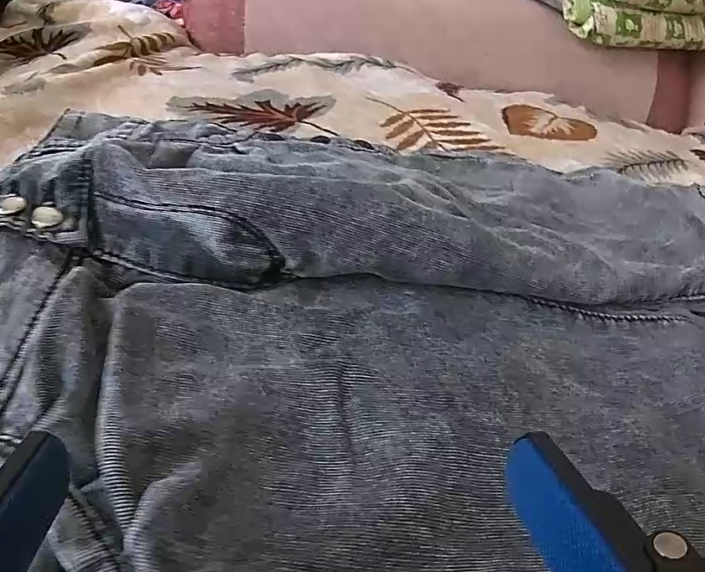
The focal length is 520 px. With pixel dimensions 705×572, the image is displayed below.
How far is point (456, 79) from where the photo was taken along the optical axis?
0.636 metres

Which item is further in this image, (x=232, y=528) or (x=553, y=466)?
(x=232, y=528)

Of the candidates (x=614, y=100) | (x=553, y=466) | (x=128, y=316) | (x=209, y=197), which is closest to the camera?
(x=553, y=466)

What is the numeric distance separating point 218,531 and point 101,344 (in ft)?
0.259

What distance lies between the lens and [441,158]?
36.7cm

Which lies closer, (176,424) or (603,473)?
(176,424)

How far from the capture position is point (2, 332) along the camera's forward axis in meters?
0.153

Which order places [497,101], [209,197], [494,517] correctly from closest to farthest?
[494,517] → [209,197] → [497,101]

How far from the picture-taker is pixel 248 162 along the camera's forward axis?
9.86 inches

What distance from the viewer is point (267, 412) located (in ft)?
0.526

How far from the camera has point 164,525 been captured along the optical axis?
0.118 meters

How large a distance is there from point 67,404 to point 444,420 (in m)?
0.127

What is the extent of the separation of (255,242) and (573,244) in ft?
0.568

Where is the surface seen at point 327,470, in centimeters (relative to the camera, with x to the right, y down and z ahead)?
(-0.7, 5.6, 14.9)

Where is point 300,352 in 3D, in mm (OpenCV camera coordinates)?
(-19, 25, 190)

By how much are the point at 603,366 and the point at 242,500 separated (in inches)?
6.85

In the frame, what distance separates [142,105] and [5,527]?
398 mm

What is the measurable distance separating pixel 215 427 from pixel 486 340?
0.415 feet

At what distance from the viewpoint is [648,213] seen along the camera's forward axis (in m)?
0.313

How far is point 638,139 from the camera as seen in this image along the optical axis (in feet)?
1.798

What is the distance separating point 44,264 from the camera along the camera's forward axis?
0.610 ft

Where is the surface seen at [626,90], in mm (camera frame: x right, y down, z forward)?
(409, -281, 640)

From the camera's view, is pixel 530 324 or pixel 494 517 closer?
pixel 494 517
